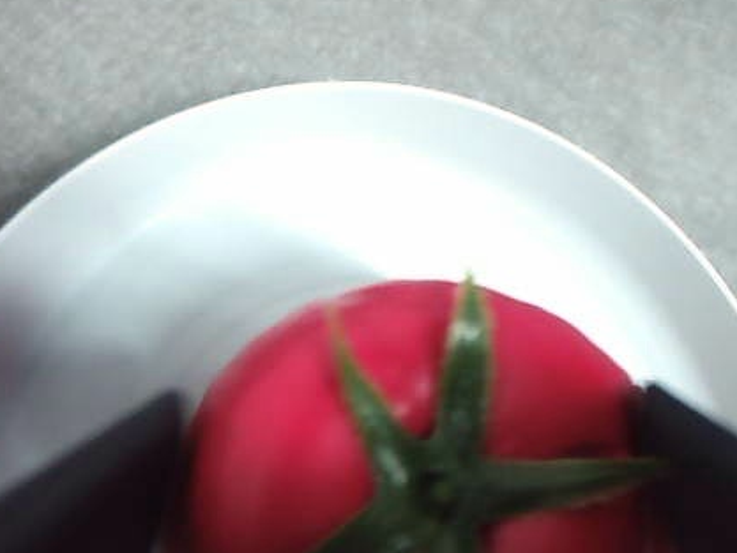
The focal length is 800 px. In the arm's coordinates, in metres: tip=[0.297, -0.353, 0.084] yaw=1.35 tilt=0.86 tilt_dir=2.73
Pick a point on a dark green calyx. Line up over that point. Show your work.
Dark green calyx: pixel (440, 479)
Spot straight below the gripper: (421, 407)
Error right in the image ≈ -0.001 m
Error up in the image ≈ -0.014 m
Image right, in the arm's axes = (cos(yaw), sin(yaw)) = (cos(1.35), sin(1.35)) = (0.219, 0.976)
Image up, in the arm's axes = (-sin(yaw), cos(yaw)) = (-0.976, 0.219)
Move = error right × image right + error up × image up = -0.001 × (0.219, 0.976) + (-0.014) × (-0.976, 0.219) = (0.013, -0.004) m
Goal = tip + move = (0.297, -0.353) + (0.013, -0.004) = (0.310, -0.357) m
Length of the move = √(0.013² + (-0.004)²) = 0.014 m
Lined up before moving (within 0.02 m)? 0.014 < 0.02, so yes
